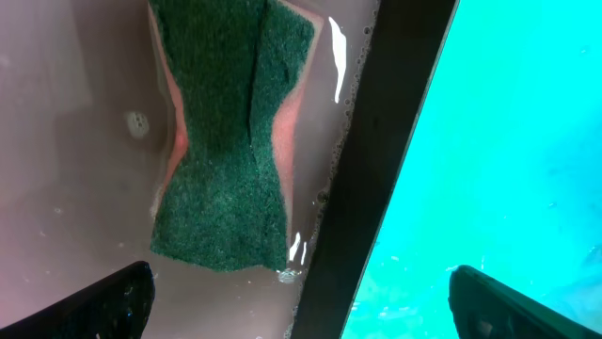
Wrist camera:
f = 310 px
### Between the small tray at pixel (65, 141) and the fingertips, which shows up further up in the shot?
The small tray at pixel (65, 141)

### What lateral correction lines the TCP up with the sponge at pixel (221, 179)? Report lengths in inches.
1.0 inches left

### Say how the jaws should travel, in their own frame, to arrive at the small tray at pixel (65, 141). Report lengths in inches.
3.5 inches left; 1.2 inches up; 1.5 inches forward

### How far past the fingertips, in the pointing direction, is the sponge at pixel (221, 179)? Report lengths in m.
~0.016 metres

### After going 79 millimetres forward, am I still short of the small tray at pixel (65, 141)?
Nope

